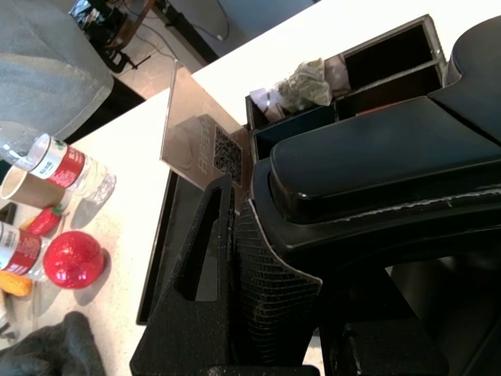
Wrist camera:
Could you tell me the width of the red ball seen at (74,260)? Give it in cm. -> 8 centimetres.
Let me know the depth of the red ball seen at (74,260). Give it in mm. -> 479 millimetres.
